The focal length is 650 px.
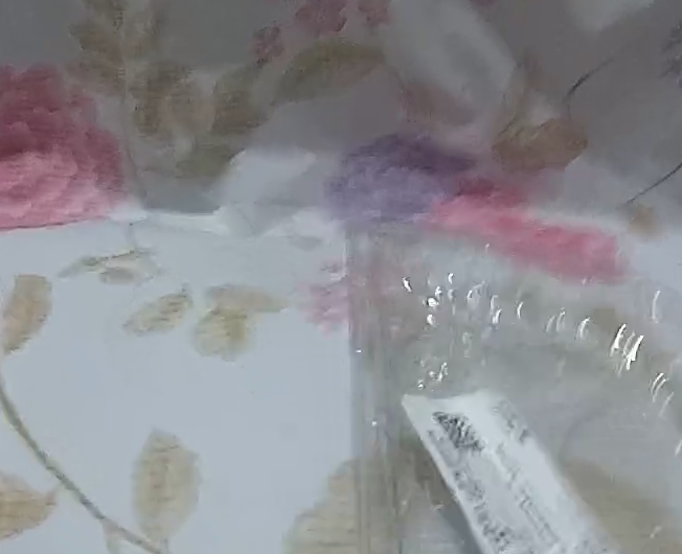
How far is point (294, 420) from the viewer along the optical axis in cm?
17.3

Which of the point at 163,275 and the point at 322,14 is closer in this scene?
the point at 163,275

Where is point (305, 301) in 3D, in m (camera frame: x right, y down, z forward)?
(-0.012, 0.008, 0.221)

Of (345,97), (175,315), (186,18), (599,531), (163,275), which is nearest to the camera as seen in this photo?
(599,531)

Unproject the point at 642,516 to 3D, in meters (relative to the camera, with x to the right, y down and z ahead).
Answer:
(0.085, 0.064, 0.158)

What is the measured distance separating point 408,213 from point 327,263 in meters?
0.084

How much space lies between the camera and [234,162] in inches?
12.09

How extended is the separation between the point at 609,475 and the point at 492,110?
0.676ft

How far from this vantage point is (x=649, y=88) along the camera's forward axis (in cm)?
31.4

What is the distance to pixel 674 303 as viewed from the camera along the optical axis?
27.2 centimetres

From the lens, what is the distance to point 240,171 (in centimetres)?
31.0

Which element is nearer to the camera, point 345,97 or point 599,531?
point 599,531

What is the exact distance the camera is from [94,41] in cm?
25.9

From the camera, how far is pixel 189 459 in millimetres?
159

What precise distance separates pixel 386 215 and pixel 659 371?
150mm

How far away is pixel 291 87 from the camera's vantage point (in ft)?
0.956

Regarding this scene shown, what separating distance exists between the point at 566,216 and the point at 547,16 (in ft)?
0.367
